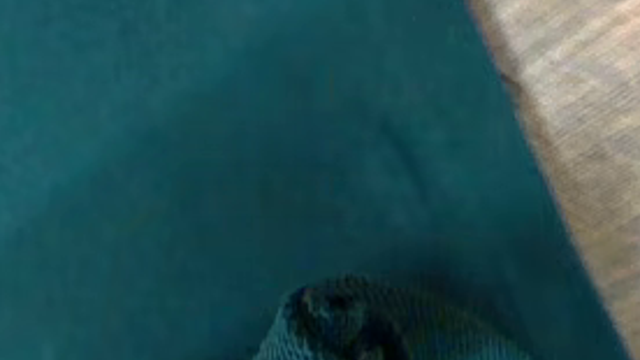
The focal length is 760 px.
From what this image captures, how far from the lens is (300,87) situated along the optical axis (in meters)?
0.17

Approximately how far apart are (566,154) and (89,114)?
123 mm

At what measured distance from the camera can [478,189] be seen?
159 millimetres

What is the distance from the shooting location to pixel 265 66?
0.17m

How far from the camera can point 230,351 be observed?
200mm

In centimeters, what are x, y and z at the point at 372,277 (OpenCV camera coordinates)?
(1.2, 2.3, 17.7)

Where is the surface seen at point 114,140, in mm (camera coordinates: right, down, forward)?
(-54, -10, 201)

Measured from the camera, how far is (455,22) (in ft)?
0.51

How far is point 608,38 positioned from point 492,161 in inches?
1.29

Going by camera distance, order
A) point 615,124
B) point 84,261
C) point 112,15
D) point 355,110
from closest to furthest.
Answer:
point 615,124 < point 355,110 < point 112,15 < point 84,261

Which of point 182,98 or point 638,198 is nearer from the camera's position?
point 638,198

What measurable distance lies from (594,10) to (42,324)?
18.0 cm

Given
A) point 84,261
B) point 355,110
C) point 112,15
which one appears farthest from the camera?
point 84,261

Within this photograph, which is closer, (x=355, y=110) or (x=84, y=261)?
(x=355, y=110)

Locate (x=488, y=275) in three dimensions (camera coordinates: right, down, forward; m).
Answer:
(0.037, 0.021, 0.163)

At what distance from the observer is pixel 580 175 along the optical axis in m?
0.15

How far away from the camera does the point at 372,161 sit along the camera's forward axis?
170mm

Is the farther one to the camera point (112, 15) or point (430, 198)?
point (112, 15)

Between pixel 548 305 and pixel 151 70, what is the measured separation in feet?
0.36

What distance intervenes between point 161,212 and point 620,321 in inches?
4.55

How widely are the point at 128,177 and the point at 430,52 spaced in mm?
90

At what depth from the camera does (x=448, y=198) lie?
163 mm

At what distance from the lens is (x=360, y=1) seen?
0.16m
